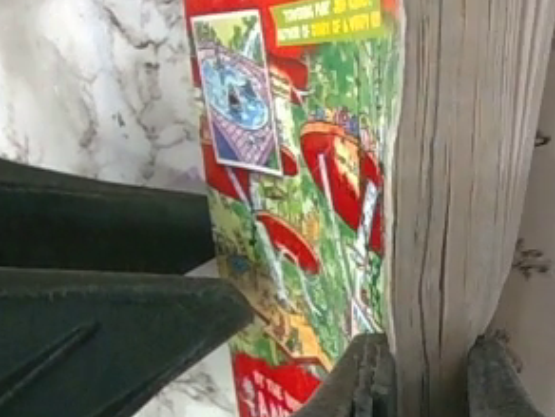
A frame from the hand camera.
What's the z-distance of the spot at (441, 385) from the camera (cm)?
13.5
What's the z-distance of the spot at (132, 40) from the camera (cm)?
27.8
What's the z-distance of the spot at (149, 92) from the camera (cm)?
28.0
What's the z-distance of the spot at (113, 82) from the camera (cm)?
29.4
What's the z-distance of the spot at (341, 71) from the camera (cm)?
14.9
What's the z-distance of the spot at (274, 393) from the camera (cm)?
22.3
